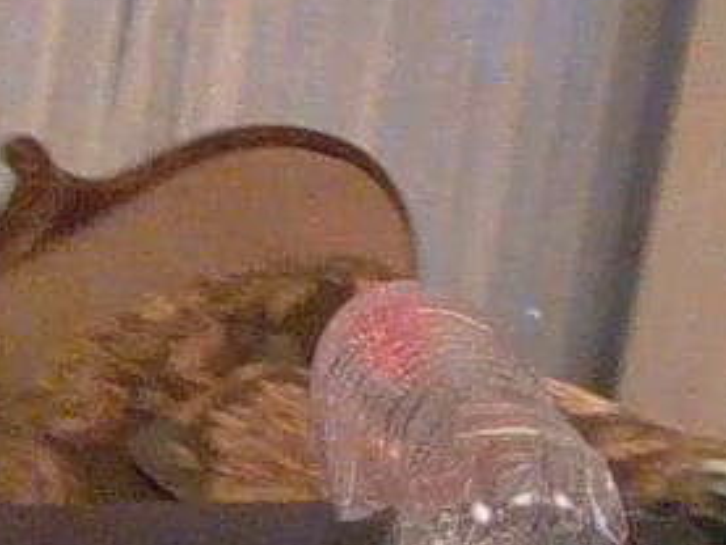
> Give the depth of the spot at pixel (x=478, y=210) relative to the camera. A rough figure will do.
Its depth is about 3.1 m.
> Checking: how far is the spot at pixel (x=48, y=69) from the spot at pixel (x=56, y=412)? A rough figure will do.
About 1.1 m, straight-line.
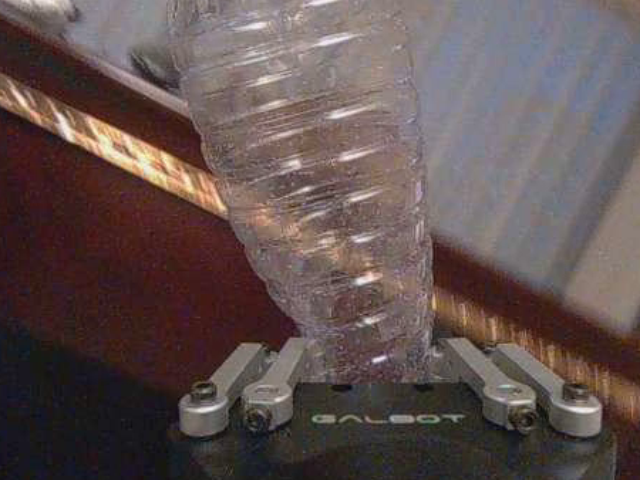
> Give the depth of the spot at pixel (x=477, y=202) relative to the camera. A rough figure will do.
Its depth is about 2.5 m.
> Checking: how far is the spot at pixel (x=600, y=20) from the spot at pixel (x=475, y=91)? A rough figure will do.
About 0.7 m, straight-line.
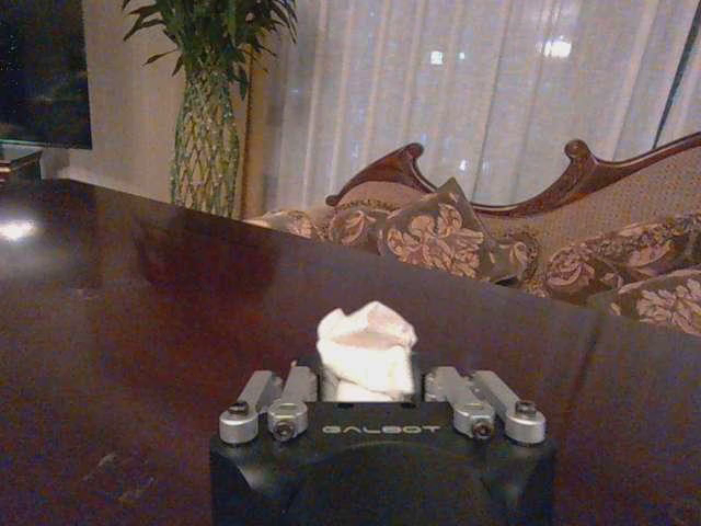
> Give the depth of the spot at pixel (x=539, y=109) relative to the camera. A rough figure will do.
Its depth is about 2.0 m.
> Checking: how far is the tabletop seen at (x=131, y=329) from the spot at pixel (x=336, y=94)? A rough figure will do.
About 2.4 m, straight-line.
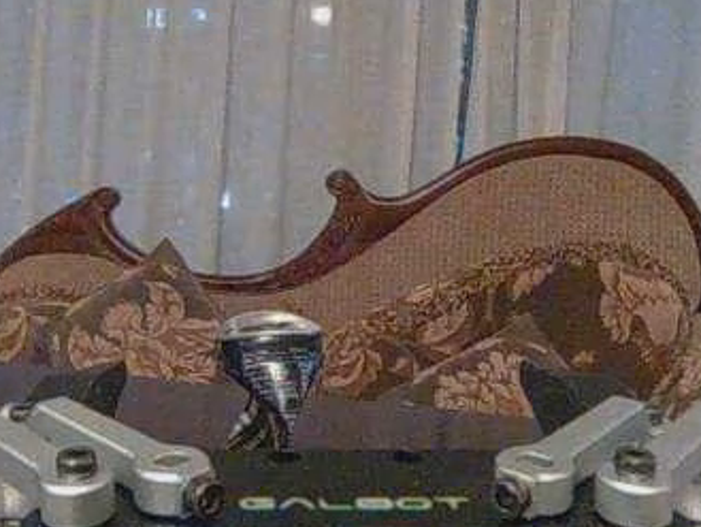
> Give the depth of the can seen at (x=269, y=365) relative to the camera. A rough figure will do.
Its depth is about 0.4 m.
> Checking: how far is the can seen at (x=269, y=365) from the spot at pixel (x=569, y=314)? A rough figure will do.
About 1.3 m, straight-line.
